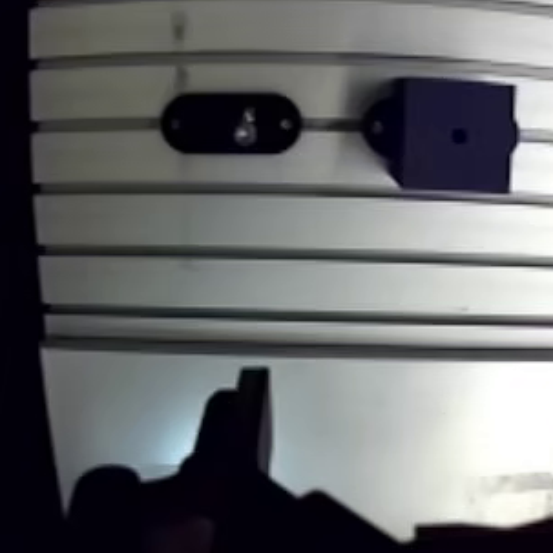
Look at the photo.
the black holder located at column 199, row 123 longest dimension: 107 millimeters
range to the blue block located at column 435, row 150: 449 millimeters
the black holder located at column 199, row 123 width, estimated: 45 millimeters
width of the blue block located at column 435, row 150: 74 millimeters
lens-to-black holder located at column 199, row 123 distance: 498 millimeters
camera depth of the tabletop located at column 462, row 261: 547 millimeters
